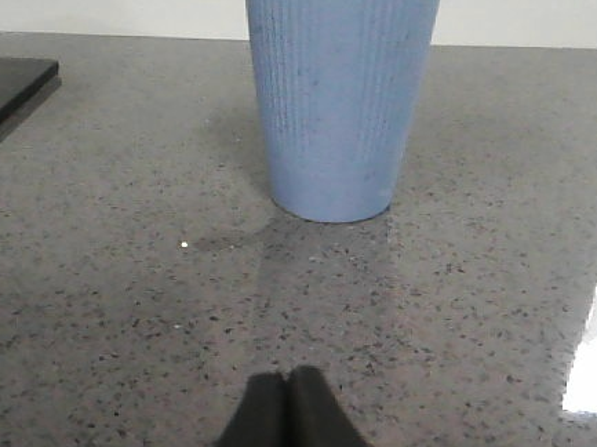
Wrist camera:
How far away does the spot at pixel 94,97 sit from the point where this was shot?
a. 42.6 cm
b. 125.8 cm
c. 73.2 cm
a.
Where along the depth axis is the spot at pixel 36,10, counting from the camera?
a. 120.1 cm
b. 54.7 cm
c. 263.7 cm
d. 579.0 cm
b.
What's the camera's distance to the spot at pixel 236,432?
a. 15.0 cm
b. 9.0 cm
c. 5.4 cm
b.
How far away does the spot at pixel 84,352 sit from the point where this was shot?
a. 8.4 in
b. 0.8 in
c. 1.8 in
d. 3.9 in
a.
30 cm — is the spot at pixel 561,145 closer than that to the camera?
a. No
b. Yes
a.
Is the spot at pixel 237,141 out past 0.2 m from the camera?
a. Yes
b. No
a.
